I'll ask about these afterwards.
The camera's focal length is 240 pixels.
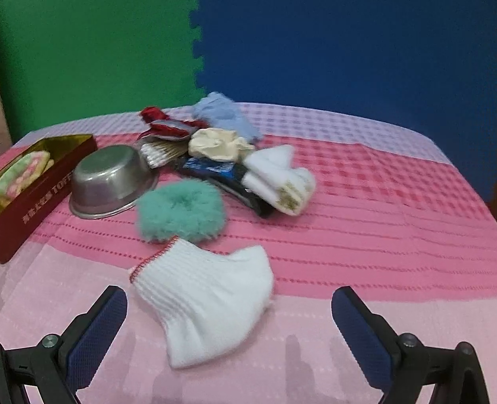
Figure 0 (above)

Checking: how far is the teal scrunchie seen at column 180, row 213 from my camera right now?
21.2 cm

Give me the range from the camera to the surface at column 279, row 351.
14.4 cm

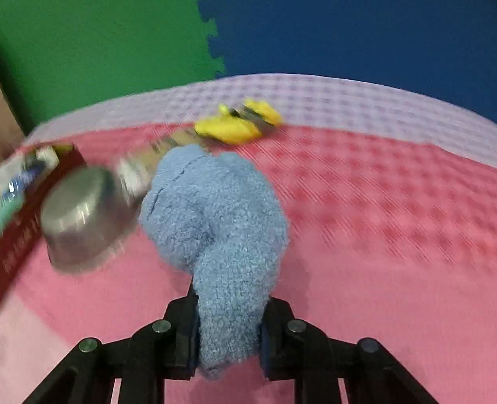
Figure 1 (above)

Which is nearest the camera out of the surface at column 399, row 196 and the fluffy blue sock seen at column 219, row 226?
the fluffy blue sock seen at column 219, row 226

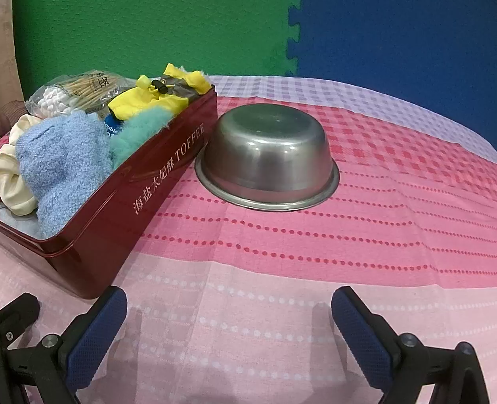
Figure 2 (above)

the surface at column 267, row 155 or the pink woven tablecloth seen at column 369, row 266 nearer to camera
the pink woven tablecloth seen at column 369, row 266

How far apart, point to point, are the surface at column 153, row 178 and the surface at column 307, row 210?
11.9 cm

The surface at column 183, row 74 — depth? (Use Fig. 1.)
47.1 cm

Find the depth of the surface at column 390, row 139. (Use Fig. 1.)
26.5 cm

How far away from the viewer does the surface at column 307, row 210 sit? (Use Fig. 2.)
19.0 cm

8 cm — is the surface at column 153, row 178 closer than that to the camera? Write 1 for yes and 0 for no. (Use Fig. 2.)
0

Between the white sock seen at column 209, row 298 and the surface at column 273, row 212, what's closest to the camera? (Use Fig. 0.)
the white sock seen at column 209, row 298

